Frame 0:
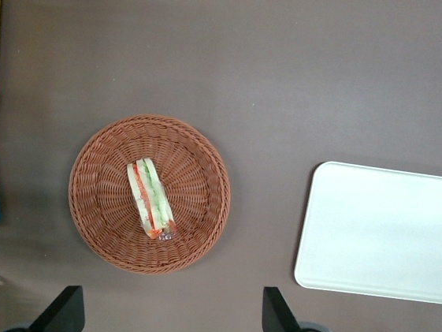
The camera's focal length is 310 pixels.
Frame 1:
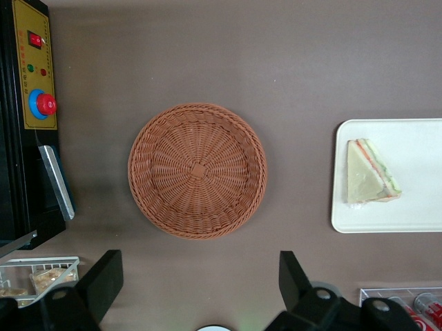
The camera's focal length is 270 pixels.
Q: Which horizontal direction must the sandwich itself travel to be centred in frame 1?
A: left
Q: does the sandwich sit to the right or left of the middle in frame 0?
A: left
